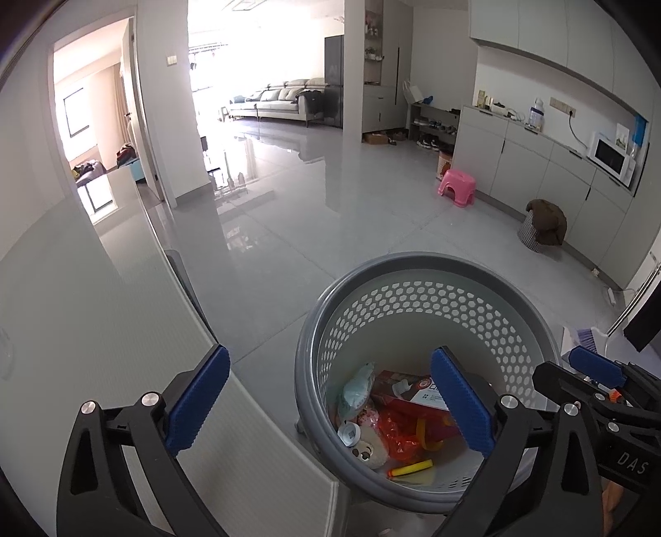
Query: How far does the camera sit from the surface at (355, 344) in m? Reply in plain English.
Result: Estimated at 0.30 m.
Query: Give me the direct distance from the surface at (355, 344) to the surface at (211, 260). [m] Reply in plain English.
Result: About 1.32 m apart.
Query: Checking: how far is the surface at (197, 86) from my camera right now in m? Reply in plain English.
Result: Maybe 4.14 m.
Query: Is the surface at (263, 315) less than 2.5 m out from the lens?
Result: Yep.
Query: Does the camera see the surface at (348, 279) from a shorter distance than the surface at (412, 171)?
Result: Yep.
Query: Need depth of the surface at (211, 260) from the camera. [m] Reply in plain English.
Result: 1.38 m.
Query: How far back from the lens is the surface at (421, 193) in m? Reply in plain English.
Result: Roughly 1.99 m from the viewpoint.
